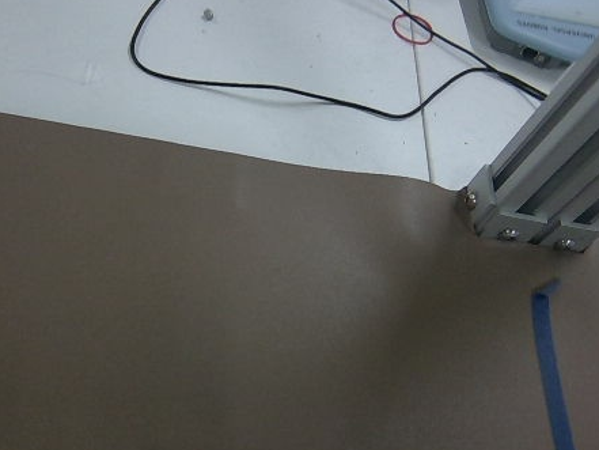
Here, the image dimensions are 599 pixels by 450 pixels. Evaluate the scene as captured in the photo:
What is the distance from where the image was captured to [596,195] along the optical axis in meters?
0.314

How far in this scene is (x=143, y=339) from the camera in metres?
0.264

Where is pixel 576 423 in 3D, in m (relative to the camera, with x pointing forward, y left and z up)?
(0.300, -0.128, -0.092)

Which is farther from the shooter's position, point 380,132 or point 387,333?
point 380,132

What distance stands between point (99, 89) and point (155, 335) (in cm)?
27.1

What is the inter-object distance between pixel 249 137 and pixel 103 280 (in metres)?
0.237

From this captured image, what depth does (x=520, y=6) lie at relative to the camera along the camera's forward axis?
2.053 feet

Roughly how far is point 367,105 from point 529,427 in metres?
0.318

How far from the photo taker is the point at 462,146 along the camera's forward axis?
1.773 feet

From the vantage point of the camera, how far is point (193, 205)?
1.008 feet

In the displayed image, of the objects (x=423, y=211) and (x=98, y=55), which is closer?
(x=423, y=211)

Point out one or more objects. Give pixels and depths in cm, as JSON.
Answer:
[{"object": "aluminium post", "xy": [586, 151], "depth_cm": 29.3}]

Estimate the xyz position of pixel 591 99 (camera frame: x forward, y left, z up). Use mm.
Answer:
(269, -120, 51)

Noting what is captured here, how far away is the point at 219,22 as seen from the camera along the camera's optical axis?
0.549 metres

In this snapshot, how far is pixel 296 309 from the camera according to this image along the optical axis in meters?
0.292

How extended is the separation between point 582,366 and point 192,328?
0.630 feet

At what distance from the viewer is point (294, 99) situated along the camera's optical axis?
1.710 feet

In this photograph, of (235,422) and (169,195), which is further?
(169,195)
